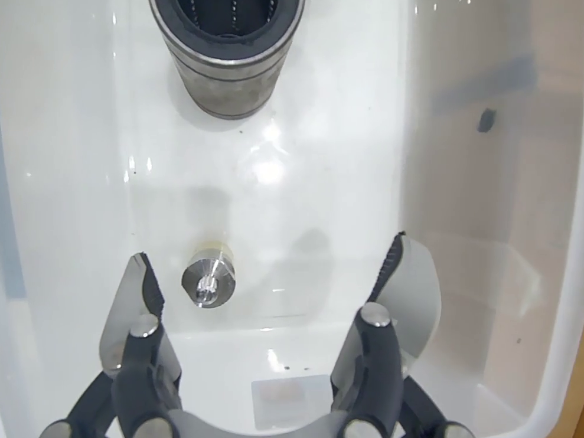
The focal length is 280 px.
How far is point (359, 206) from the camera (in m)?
0.178
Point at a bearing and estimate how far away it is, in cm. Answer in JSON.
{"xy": [223, 78], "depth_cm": 10.2}
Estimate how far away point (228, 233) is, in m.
0.172
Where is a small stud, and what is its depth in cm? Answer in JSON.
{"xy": [209, 287], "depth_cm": 13.1}
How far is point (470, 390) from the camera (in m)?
0.134
